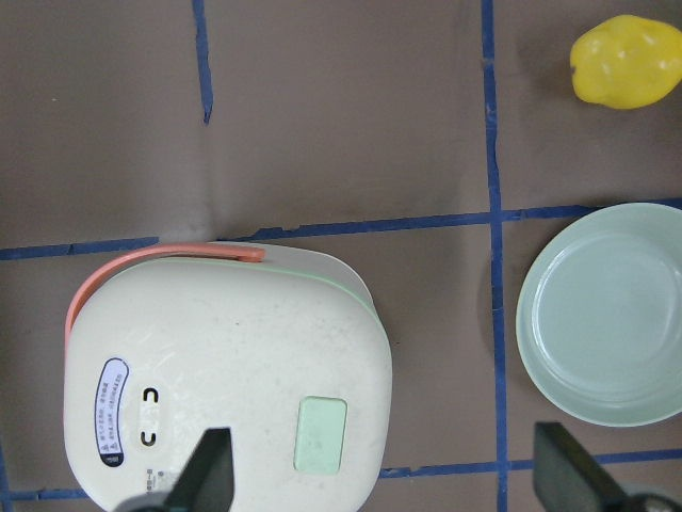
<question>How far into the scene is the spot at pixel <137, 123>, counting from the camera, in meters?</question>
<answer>The spot at pixel <137, 123> sits about 0.431 m away.</answer>
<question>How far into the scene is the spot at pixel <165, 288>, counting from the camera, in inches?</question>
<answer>It's about 10.6 in away.</answer>
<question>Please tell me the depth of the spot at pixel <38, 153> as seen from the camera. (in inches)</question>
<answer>17.1 in or so.</answer>
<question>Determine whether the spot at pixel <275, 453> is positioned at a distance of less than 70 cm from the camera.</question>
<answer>Yes</answer>
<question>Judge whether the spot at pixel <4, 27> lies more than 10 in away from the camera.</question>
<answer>Yes</answer>
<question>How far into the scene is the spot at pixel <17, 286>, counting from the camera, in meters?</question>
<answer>The spot at pixel <17, 286> sits about 0.450 m away.</answer>
